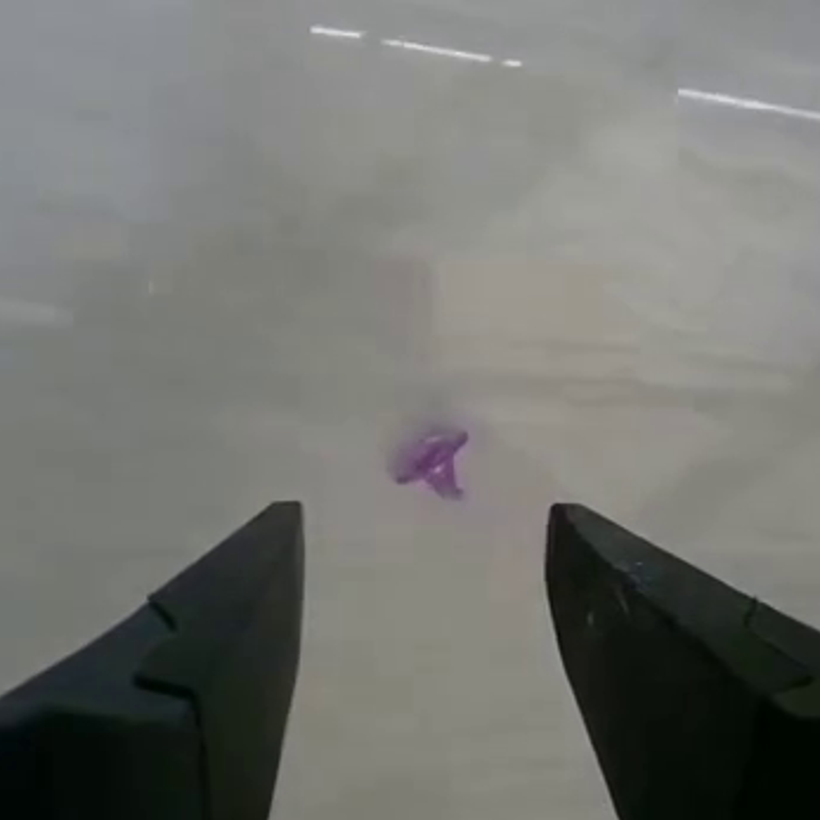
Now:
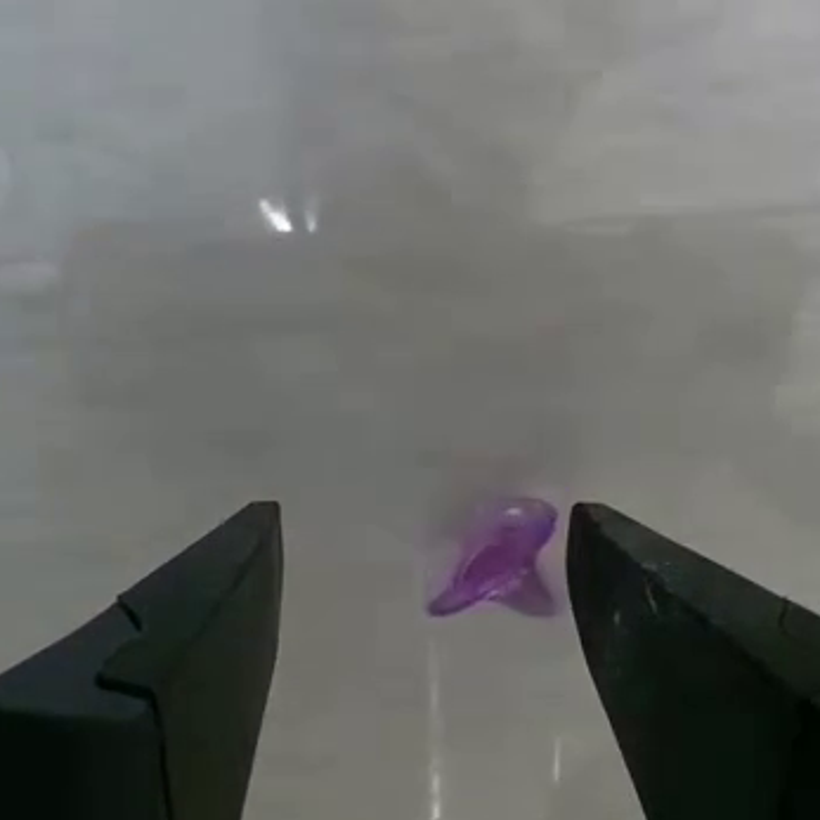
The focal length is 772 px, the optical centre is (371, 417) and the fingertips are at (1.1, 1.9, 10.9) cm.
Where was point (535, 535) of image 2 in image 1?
[452, 444]
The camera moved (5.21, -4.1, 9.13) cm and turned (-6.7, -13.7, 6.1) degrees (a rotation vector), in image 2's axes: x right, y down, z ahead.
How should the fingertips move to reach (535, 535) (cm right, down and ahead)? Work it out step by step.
Same point in image 1: (452, 444)
Lens distortion: small
With the camera's turn undone = (452, 444) rotated by (6.7, 13.7, -6.1) degrees = (645, 333)
Shift in y = 333 − 535 = -202 px
Pixels from centre = 333 − 417 = -84 px
Depth = (focal length × move down − pixels from centre × move ahead) ÷ shift = (772 × (-4.1) − (-84) × 9.13) ÷ (-202) = (-3165.2 − (-766.92)) ÷ (-202) = -2398.28 ÷ (-202) = 11.9 cm
Right of the camera = (x − centre x) × depth ÷ focal length = (535 − 371) × 11.9 ÷ 772 = 2.5 cm
Down from the camera = (y − centre y) × depth ÷ focal length = (535 − 417) × 11.9 ÷ 772 = 1.8 cm
Offset = (right, down, depth) − fingertips = (2.5, 1.8, 11.9) − (1.1, 1.9, 10.9) = (1.4, -0.1, 1.0) cm
Between the fingers? maybe
